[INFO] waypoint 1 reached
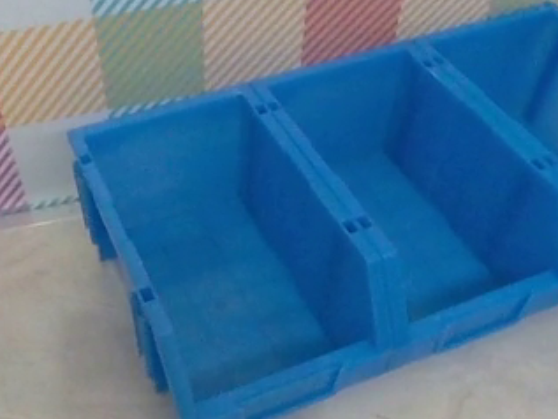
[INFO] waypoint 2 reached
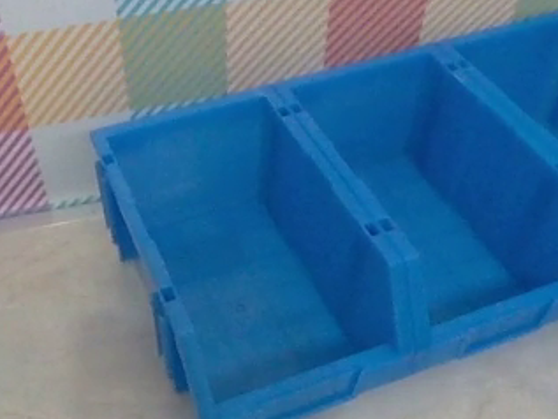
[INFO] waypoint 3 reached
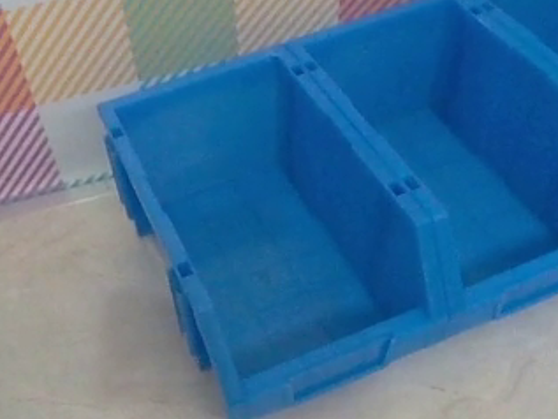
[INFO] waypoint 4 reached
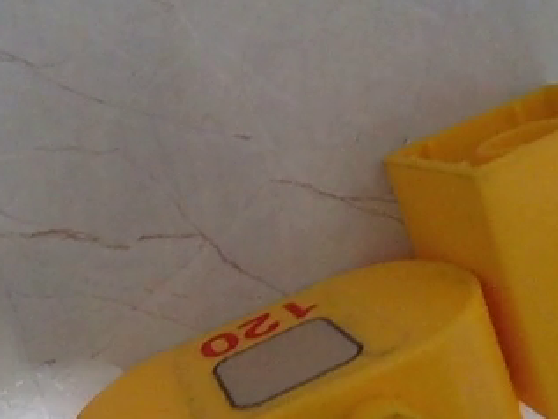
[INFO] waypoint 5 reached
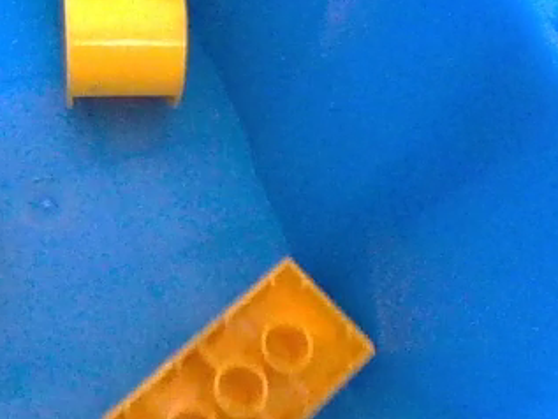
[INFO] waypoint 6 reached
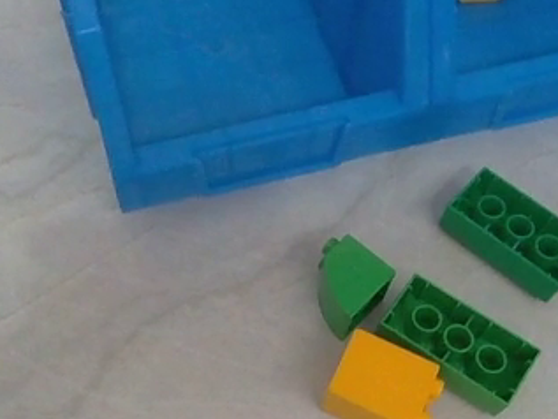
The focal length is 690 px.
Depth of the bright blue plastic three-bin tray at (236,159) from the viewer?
331 mm
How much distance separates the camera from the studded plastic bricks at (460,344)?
323 mm
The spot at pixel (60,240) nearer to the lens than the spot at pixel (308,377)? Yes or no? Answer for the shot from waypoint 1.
no
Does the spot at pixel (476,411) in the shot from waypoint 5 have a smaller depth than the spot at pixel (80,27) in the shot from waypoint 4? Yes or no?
no
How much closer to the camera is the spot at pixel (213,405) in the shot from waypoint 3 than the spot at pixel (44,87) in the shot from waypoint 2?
94 mm
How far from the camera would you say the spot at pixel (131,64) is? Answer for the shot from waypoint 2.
570 mm
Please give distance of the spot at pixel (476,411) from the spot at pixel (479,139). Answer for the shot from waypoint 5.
56 mm
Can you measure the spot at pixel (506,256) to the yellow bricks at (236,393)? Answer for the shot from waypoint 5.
69 mm
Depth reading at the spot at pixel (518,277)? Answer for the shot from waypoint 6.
347 mm
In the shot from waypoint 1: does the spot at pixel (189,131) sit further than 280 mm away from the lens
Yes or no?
yes
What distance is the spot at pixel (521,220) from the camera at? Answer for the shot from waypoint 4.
93 mm
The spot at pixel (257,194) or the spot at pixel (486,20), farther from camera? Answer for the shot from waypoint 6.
the spot at pixel (486,20)
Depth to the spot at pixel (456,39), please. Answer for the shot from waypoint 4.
120 mm
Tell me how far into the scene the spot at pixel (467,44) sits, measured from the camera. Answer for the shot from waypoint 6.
432 mm
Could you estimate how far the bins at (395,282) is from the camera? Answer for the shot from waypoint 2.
452 mm
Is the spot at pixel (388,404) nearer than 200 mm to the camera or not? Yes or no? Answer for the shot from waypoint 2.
no
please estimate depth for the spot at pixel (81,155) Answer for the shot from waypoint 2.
614 mm
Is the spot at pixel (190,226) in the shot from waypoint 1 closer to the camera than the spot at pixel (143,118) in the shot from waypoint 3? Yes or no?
no
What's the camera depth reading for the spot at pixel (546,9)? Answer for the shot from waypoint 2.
669 mm
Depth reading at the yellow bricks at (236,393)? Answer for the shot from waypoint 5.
159 mm
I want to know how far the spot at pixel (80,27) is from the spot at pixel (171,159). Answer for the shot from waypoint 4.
25 mm
